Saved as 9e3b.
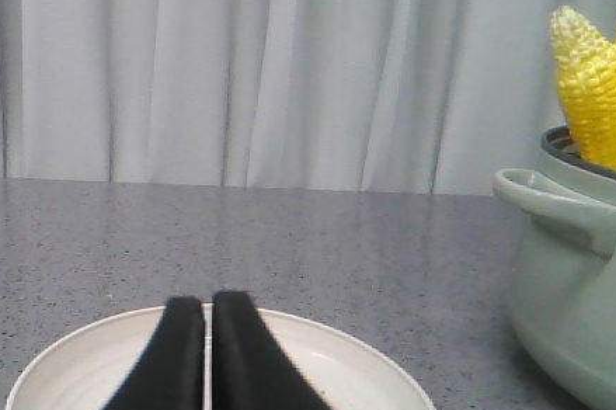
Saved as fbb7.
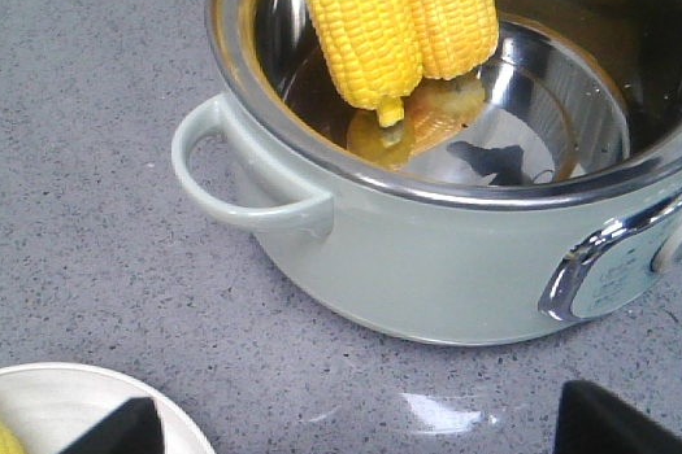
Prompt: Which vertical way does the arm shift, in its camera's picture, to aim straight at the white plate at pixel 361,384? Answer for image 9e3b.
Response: down

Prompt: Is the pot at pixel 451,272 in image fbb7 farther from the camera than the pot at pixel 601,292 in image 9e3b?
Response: No

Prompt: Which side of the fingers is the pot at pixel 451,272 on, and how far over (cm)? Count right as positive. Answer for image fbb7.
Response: 3.8

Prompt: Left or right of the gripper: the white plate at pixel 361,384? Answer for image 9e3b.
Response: right

